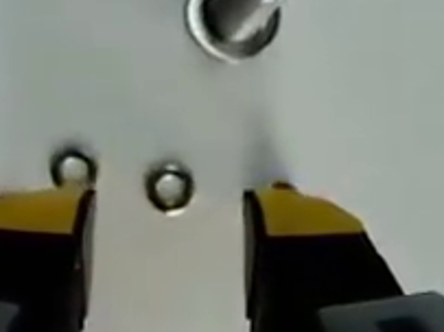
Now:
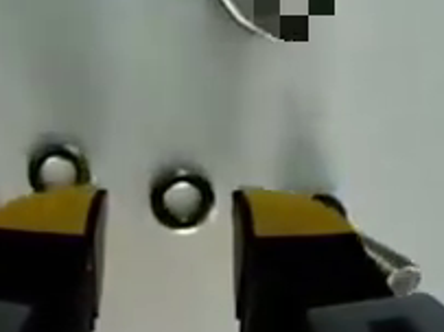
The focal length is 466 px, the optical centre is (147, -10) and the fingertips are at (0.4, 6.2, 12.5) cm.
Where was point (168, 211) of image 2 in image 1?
[159, 197]
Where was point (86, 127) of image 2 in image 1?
[93, 133]
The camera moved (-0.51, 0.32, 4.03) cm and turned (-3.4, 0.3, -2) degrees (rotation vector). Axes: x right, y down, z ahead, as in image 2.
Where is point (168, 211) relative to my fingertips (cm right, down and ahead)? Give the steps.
Match in image 1: (159, 197)
Lens distortion: noticeable, but triangulation still works here
Corrected for the turn = (159, 197) rotated by (3.4, -0.3, 2) degrees = (150, 165)
Shift in y = 165 - 211 = -46 px
Pixels from centre = 165 - (-10) = 175 px
Depth = (focal length * move down - pixels from centre * move ahead) / shift = (466 * 0.32 - 175 * 4.03) / (-46) = (149.12 - 705.25) / (-46) = -556.13 / (-46) = 12.1 cm
Right of the camera: about 0.6 cm
Down from the camera: about 6.3 cm
Offset = (right, down, depth) - fingertips = (0.6, 6.3, 12.1) - (0.4, 6.2, 12.5) = (0.2, 0.1, -0.4) cm
Between the fingers? yes
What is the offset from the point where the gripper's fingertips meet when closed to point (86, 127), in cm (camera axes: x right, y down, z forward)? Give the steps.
Match in image 1: (93, 133)
Lens distortion: too large to triangulate
Depth: about 13.3 cm
Right of the camera: about -1.8 cm
Down from the camera: about 4.1 cm
Offset = (right, down, depth) - fingertips = (-1.8, 4.1, 13.3) - (0.4, 6.2, 12.5) = (-2.2, -2.1, 0.8) cm
Between the fingers? no
